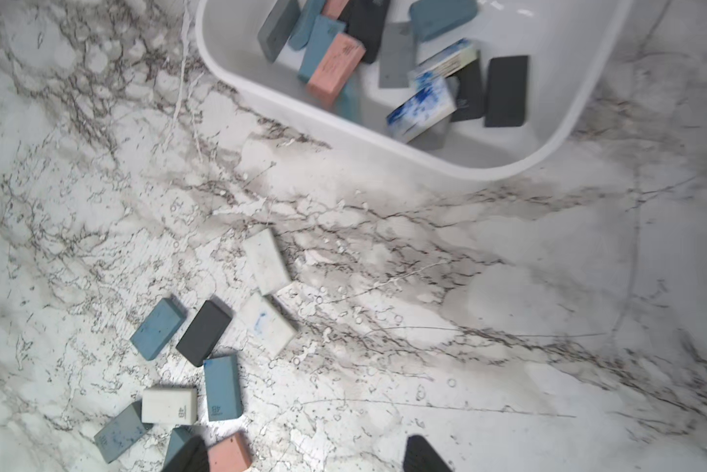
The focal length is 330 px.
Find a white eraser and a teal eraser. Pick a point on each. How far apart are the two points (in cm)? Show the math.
White eraser: at (263, 255), depth ≈ 26.0 cm
Teal eraser: at (220, 369), depth ≈ 25.9 cm
Offset across the image ≈ 9.0 cm
Depth offset = 26.0 - 25.9 = 0.1 cm
Distance = √(offset across the image² + depth offset²) = √(9.0² + 0.1²) = 9.0 cm
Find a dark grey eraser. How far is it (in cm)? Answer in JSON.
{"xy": [276, 29], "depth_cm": 26.7}
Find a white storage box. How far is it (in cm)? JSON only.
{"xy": [563, 25], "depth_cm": 22.1}
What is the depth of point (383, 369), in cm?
24.2
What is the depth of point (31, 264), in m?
0.322
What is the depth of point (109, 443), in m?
0.272
